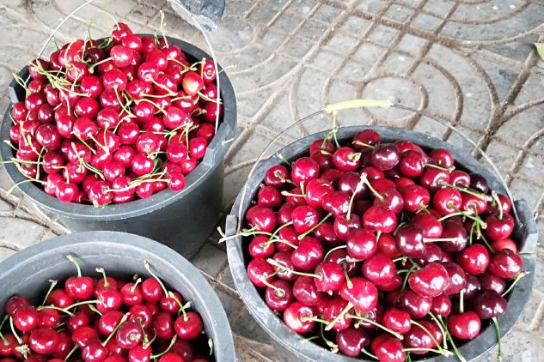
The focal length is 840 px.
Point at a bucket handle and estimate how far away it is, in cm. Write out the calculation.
Position in the image: (369, 105)
Endpoints: (264, 148), (475, 143)
Apparent size = sqrt((475 - 264)^2 + (148 - 143)^2) = 211 px
Real size: about 18.7 cm
Depth = focal length * real size / apparent size = 840 * 18.7 / 211 = 74.4 cm
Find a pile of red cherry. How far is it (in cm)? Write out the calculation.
Position in the image: (380, 248)
Endpoints: (246, 220), (519, 276)
Apparent size = sqrt((519 - 246)^2 + (276 - 220)^2) = 279 px
Real size: about 24.2 cm
Depth = focal length * real size / apparent size = 840 * 24.2 / 279 = 72.9 cm
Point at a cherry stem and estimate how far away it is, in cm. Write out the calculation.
Position in the image: (70, 306)
Endpoints: (38, 310), (100, 302)
Apparent size = sqrt((100 - 38)^2 + (310 - 302)^2) = 63 px
Real size: about 6.0 cm
Depth = focal length * real size / apparent size = 840 * 6.0 / 63 = 80.0 cm
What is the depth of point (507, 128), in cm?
105.0
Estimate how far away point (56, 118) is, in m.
0.873
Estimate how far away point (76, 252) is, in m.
0.807
